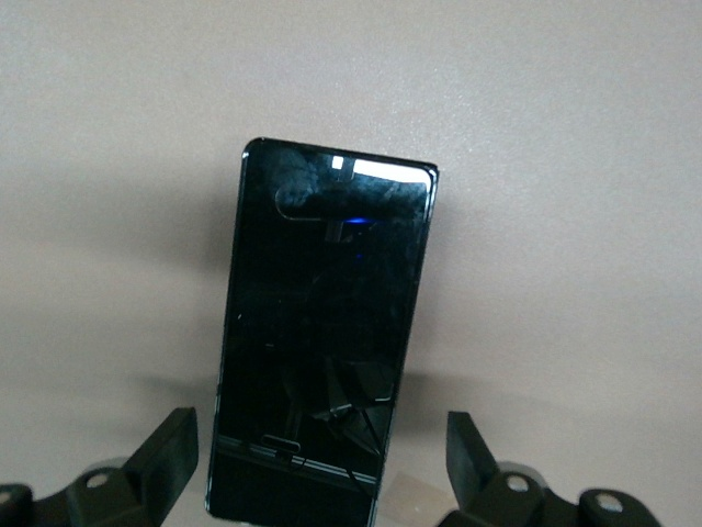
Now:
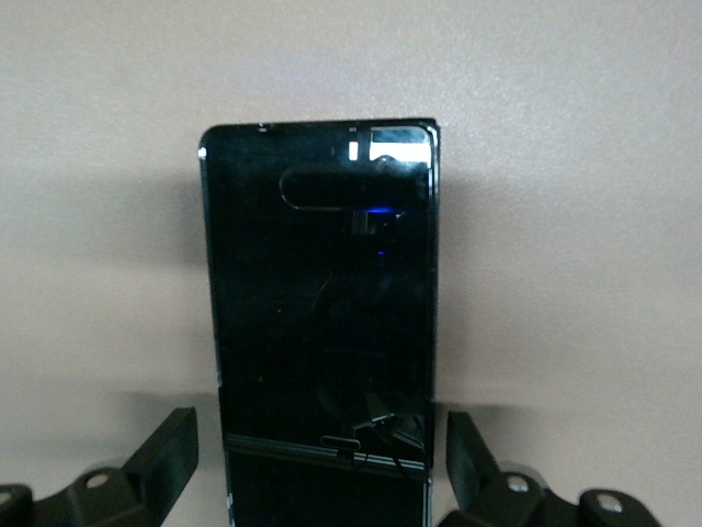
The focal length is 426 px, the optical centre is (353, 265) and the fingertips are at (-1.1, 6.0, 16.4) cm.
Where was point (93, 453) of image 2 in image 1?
[96, 435]
